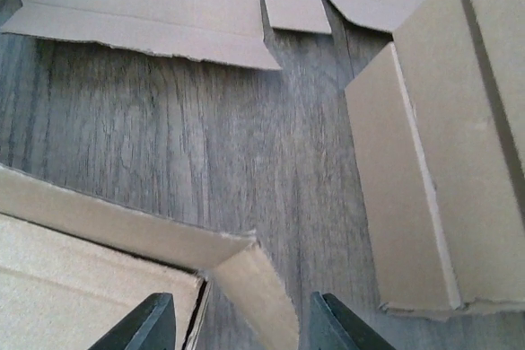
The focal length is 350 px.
Input: Need the vertical delta between the gripper's pointing axis and the cardboard at (239, 264) in end-effector coordinates.
Output: The cardboard at (239, 264) is 0.4 inches up.
Input: Measure how far the box at (436, 119) is from the gripper's fingertips.
Output: Something like 7.0 inches.
Input: Along the direction of approach, how far does the cardboard at (239, 264) lie ahead of the tips?
Output: 0.3 inches forward.
